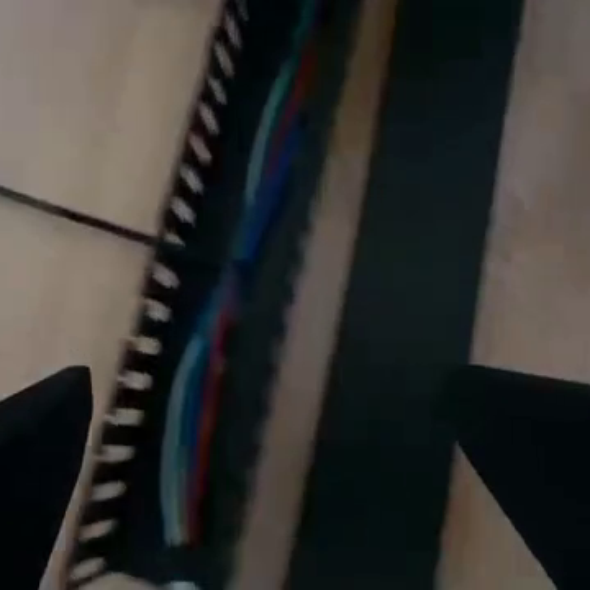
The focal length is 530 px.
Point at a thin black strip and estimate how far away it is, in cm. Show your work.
Pixel: (377, 484)
Opposite edges: (350, 285), (474, 305)
Apparent size = √((474 - 350)² + (305 - 285)²) = 126 px
Actual size ≈ 4.7 cm
Distance from the camera = focal length × actual size / apparent size = 530 × 4.7 / 126 = 19.8 cm
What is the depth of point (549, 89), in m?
0.215
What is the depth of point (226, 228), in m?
0.233
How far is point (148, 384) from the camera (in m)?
0.224
